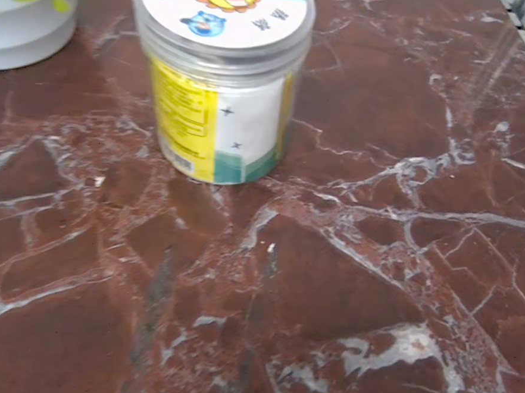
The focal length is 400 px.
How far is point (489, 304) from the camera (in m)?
0.225
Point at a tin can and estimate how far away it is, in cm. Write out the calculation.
Location: (225, 12)
Opposite edges: (149, 67), (300, 67)
Size in pixels = 300 - 149 = 151 px
Physical size ~ 6.9 cm
Distance from the camera = focal length * physical size / size in pixels = 400 * 6.9 / 151 = 18.3 cm
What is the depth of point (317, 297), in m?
0.210
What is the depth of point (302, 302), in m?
0.208
